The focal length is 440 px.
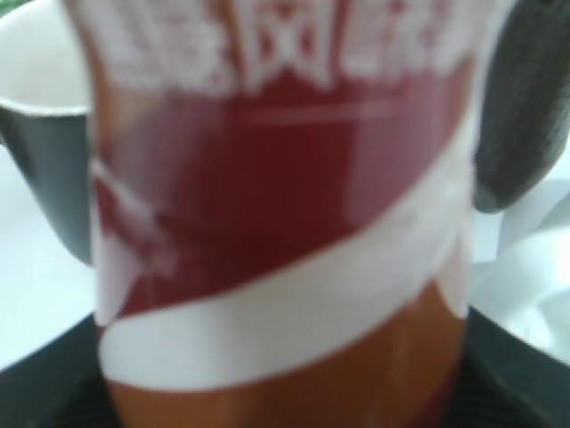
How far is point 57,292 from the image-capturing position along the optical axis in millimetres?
170

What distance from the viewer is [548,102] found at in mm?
141

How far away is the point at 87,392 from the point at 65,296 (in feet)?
0.390

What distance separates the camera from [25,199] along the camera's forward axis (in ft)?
0.651

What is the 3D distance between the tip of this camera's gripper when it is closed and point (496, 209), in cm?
10.6

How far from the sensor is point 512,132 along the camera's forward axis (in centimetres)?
15.0

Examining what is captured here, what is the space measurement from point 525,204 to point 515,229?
0.048ft

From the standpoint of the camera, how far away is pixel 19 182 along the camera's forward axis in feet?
0.673

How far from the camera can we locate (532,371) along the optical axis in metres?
0.067

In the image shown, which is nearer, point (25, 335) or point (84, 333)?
point (84, 333)

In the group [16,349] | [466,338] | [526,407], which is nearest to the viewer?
[526,407]

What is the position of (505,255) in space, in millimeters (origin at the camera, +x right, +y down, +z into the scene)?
(84, 22, 170)

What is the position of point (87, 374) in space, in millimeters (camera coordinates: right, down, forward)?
(-31, 28, 69)

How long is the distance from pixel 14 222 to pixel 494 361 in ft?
0.639

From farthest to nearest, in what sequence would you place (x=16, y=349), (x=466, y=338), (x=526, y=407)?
(x=16, y=349) → (x=466, y=338) → (x=526, y=407)

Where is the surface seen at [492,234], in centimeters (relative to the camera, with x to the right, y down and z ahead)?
(8.2, 1.5, 17.6)

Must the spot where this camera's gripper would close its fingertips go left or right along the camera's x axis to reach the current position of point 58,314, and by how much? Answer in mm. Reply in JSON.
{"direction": "left", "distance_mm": 84}

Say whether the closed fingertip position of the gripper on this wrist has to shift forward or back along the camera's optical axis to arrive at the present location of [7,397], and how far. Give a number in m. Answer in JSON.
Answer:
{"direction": "back", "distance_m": 0.059}

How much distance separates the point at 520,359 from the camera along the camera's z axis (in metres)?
0.071

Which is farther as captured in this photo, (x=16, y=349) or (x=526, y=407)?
(x=16, y=349)

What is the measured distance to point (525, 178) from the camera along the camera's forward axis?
0.167m

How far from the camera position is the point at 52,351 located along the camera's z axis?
76mm

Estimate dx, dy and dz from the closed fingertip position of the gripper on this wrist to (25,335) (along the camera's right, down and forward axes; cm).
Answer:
(-9.3, 2.4, 3.8)

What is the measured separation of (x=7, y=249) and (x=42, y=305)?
0.036m

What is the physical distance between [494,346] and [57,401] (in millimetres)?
69

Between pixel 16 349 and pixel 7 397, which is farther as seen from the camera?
pixel 16 349
